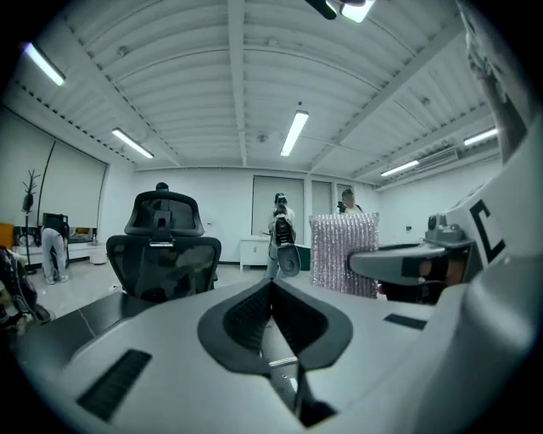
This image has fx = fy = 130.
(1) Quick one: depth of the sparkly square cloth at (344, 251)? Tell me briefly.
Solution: Approximately 137 millimeters.
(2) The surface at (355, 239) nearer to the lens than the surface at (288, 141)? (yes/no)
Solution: Yes.
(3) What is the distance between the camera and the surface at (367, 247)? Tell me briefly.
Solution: Its depth is about 127 millimeters.
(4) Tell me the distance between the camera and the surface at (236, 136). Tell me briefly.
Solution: That's 2332 millimeters.
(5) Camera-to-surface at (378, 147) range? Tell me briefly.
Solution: It's roughly 2178 millimeters from the lens.
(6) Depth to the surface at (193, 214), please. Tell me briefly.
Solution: Close to 542 millimeters.
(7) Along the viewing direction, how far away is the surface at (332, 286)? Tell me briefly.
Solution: Somewhere near 134 millimeters.
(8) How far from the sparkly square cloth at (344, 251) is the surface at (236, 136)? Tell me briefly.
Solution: The distance is about 2851 millimeters.
